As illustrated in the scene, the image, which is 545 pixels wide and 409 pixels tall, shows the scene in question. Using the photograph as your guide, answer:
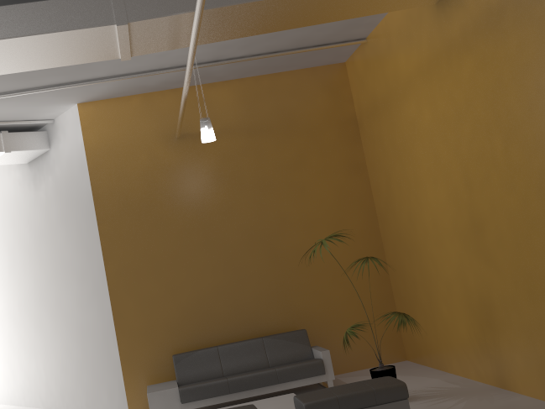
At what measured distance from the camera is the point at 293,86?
36.5 ft

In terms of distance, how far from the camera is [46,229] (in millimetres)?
11827

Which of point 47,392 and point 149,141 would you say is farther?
point 47,392

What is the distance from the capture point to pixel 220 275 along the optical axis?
10.6m

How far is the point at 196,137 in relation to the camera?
10.8 metres

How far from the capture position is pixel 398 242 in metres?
10.4

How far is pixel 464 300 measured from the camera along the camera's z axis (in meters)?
8.57

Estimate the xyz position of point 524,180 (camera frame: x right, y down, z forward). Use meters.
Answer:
(2.25, -0.22, 6.83)

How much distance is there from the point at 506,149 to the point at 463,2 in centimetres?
153

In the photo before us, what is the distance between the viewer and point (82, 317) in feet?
36.4

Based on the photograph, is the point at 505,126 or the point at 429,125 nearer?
the point at 505,126

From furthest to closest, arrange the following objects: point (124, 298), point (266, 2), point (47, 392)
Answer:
point (47, 392), point (124, 298), point (266, 2)

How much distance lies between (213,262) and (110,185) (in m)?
1.85

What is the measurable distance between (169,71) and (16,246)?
16.8 feet

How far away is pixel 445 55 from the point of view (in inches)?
312

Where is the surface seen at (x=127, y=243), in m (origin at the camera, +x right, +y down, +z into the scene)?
(-2.06, 0.56, 10.48)

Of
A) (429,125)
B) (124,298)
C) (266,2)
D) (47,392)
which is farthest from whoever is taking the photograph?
(47,392)

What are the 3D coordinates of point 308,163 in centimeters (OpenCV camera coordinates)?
(53, -61, 1103)

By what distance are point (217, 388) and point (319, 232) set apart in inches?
111

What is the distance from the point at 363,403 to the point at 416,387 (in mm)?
2049

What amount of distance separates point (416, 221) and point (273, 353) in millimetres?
2646

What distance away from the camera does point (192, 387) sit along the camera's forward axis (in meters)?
9.37

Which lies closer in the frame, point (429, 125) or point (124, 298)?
point (429, 125)
